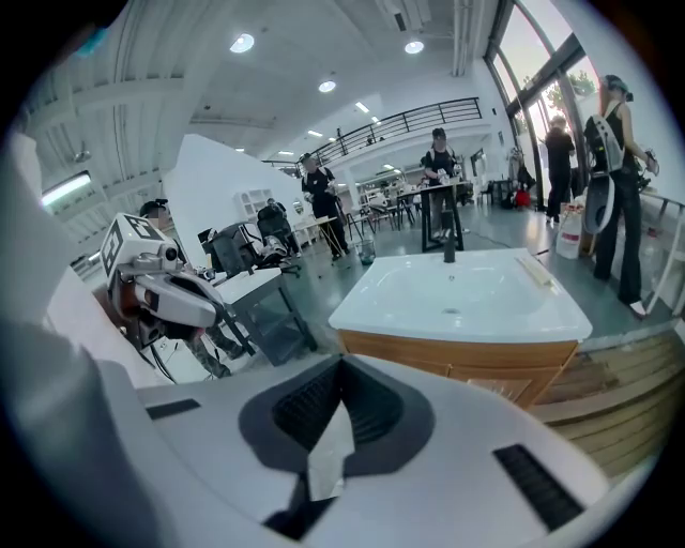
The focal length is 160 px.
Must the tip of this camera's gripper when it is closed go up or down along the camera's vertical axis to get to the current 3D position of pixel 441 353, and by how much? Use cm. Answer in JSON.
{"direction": "down", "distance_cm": 11.5}

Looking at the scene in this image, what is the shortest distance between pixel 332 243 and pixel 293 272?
2.434 feet

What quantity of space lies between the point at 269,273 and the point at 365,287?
2.700ft

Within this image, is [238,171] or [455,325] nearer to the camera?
[455,325]

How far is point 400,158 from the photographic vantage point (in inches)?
162.37

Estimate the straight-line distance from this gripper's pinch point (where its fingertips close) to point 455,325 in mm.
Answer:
281

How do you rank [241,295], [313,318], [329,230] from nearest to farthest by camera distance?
1. [241,295]
2. [313,318]
3. [329,230]

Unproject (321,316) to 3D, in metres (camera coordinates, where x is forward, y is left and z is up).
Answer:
(1.233, 0.177, -0.337)

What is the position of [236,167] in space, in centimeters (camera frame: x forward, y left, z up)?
(297.8, 254.4, 249.0)

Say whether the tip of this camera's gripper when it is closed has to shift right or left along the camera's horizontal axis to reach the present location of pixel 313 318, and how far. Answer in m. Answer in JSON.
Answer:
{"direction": "left", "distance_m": 0.240}

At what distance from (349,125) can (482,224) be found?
16.557ft

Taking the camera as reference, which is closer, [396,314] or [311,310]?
[396,314]

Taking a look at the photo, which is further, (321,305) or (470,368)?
(321,305)

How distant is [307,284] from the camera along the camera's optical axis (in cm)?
190.8

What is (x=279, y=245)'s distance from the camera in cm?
209.4

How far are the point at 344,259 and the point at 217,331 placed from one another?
1795 mm

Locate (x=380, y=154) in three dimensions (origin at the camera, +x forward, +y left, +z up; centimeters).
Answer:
(429.4, -112.4, 368.3)

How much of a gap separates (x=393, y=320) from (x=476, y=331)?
17.1 cm

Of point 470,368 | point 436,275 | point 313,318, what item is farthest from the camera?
point 313,318

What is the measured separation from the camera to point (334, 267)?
86.62 inches

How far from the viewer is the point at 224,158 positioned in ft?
8.873

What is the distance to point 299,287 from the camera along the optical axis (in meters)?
1.891

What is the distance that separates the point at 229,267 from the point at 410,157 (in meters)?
5.292

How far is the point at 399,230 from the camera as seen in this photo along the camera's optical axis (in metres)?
3.034

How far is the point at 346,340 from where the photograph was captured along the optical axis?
421 mm

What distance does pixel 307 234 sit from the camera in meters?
4.393

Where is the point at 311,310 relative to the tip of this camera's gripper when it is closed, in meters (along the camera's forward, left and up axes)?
(1.241, 0.269, -0.270)
